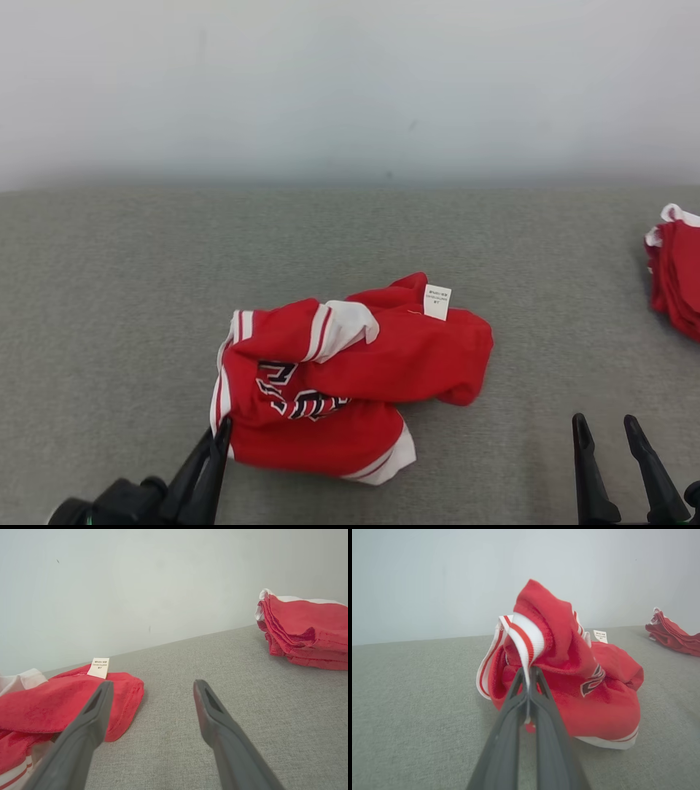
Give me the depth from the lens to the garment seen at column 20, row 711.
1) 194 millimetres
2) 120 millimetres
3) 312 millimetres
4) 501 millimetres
1
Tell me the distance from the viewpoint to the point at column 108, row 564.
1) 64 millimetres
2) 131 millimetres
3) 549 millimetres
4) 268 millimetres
3
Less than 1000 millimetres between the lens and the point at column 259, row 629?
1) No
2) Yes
2
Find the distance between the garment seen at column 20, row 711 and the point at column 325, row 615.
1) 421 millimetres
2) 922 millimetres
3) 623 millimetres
1
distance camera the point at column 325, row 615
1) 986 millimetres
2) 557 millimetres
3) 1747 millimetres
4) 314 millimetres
4
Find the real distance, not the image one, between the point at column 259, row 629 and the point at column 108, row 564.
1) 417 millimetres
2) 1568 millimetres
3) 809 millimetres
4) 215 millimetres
1
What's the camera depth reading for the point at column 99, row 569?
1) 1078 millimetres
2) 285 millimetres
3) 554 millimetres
3
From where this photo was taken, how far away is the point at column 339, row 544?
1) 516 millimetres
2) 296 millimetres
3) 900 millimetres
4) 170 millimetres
1
